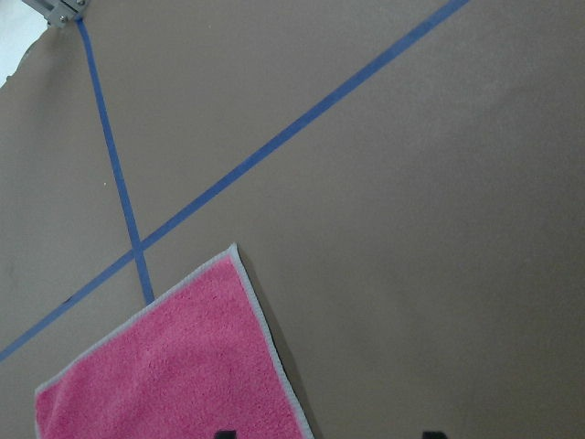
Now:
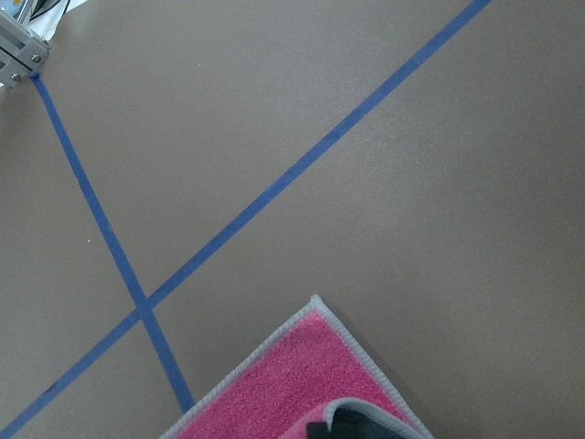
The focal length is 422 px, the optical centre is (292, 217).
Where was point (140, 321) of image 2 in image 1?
[133, 260]
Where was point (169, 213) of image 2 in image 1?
[166, 170]
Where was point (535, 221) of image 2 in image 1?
[449, 234]
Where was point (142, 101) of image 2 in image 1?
[159, 58]
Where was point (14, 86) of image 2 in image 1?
[62, 27]
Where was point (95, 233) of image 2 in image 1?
[110, 178]
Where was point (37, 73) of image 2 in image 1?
[81, 16]
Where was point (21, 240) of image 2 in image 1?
[57, 174]
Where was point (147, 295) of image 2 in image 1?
[141, 239]
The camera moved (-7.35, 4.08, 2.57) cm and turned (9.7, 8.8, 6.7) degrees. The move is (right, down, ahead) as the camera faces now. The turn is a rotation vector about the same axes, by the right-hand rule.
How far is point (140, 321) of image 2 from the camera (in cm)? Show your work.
Same point in image 1: (133, 260)
Lens distortion: small
Without the rotation = (133, 260) rotated by (-9.7, -8.8, -6.7) degrees = (57, 365)
Disparity in x = 57 - 140 = -83 px
Pixels from centre = 57 - 292 = -235 px
Depth = (focal length × move right - pixels from centre × move ahead) / disparity = (422 × (-7.35) - (-235) × 2.57) / (-83) = (-3101.7 - (-603.95)) / (-83) = -2497.75 / (-83) = 30.1 cm
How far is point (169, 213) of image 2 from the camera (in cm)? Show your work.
Same point in image 1: (166, 170)
Lens distortion: small
Without the rotation = (166, 170) rotated by (-9.7, -8.8, -6.7) degrees = (91, 261)
Disparity in x = 91 - 169 = -78 px
Pixels from centre = 91 - 292 = -201 px
Depth = (focal length × move right - pixels from centre × move ahead) / disparity = (422 × (-7.35) - (-201) × 2.57) / (-78) = (-3101.7 - (-516.57)) / (-78) = -2585.13 / (-78) = 33.1 cm
